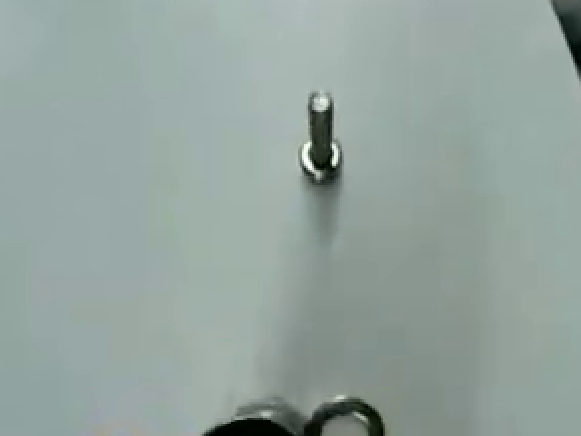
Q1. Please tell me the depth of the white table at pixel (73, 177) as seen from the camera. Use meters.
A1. 0.217 m.

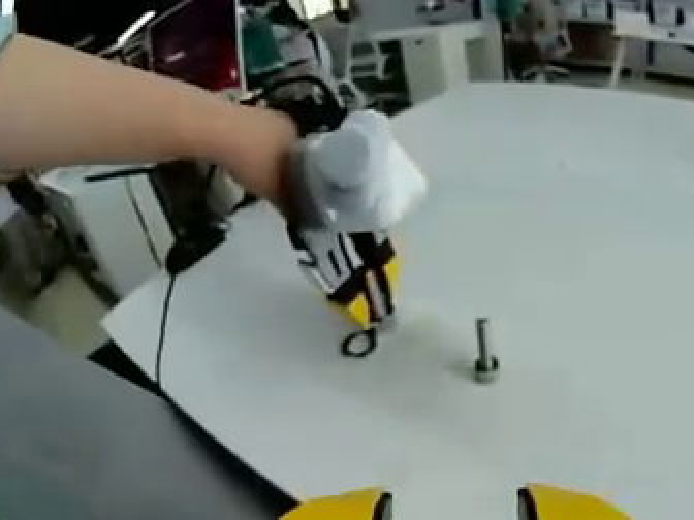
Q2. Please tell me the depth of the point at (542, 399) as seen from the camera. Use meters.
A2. 0.294 m.

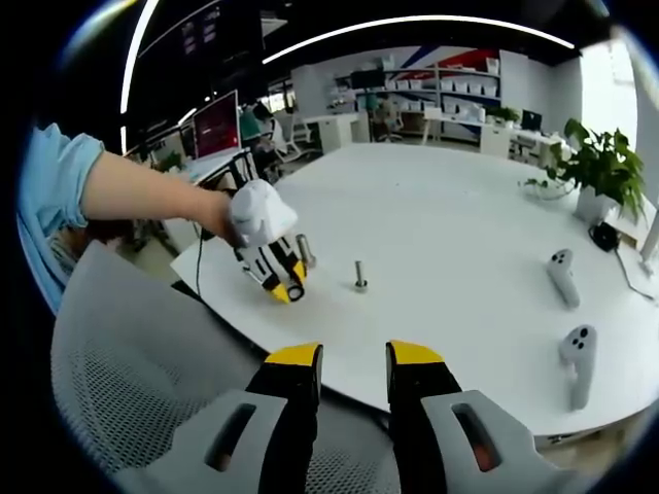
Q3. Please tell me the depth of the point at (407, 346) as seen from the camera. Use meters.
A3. 0.098 m.

